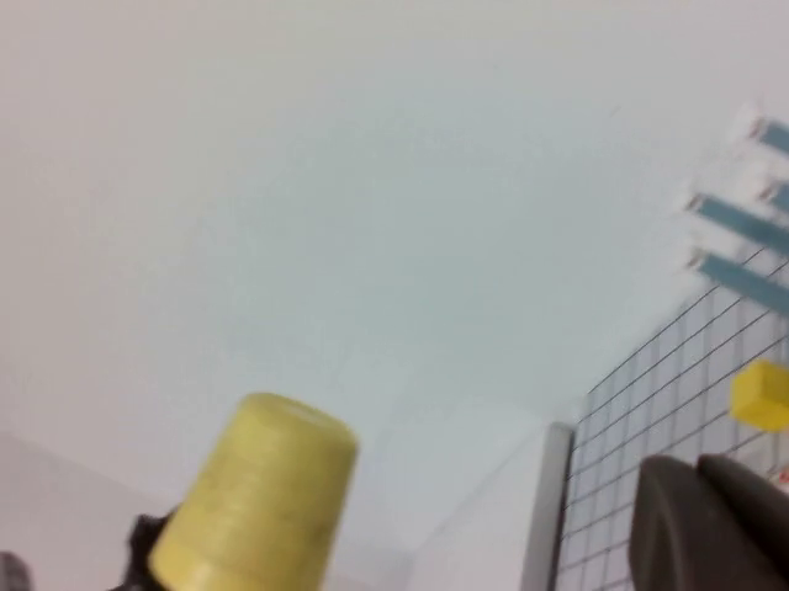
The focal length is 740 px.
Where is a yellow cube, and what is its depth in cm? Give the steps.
Position in the image: (760, 387)
Endpoints: (759, 360), (759, 427)
Size in the image = 427 - 360 = 67 px
Real size ≈ 4.0 cm
Distance from the camera = focal length · real size / size in the image = 740 · 4.0 / 67 = 44.2 cm
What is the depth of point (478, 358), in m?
0.751
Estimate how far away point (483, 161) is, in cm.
58.8
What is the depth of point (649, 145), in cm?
54.5
